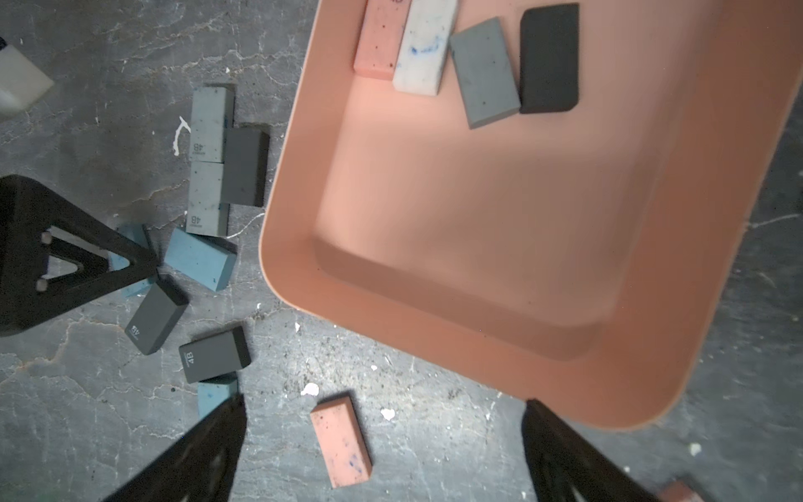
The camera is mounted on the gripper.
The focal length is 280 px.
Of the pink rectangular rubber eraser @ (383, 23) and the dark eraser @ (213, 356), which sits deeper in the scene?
The dark eraser

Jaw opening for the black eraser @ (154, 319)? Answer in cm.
2.7 cm

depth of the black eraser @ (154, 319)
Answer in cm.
19.4 cm

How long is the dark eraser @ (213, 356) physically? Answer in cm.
4.7 cm

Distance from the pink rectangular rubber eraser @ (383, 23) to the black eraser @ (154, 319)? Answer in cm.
23.0 cm

